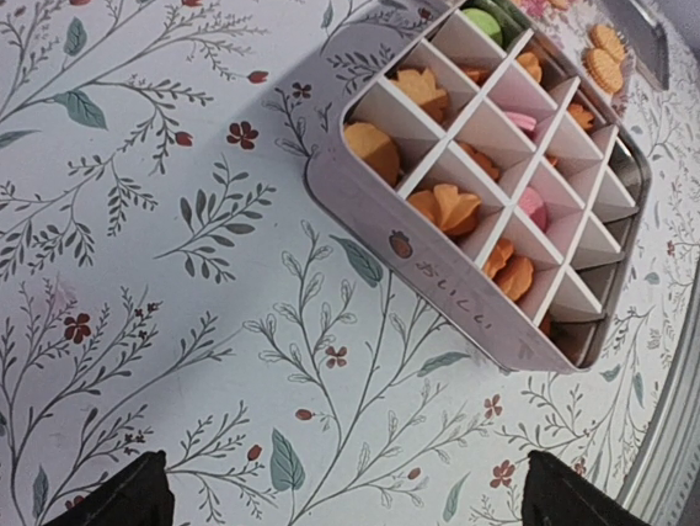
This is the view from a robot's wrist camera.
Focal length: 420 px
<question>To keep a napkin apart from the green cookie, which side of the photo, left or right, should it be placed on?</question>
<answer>left</answer>
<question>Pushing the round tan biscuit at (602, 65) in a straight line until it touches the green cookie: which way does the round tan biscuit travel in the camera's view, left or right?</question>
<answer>left</answer>
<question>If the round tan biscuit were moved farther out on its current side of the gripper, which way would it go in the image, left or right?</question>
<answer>right</answer>
